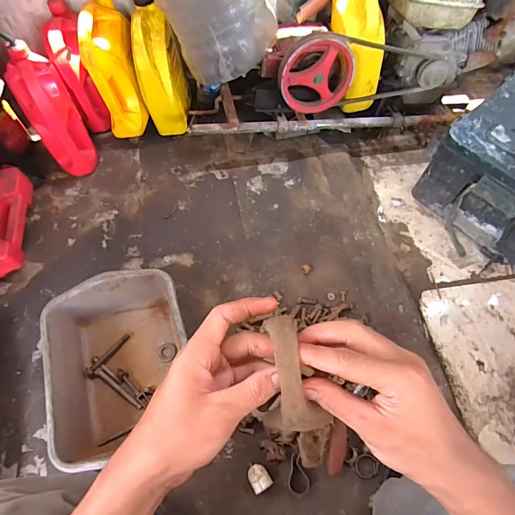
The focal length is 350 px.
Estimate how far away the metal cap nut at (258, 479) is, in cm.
66.0
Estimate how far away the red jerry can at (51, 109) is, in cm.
92.6
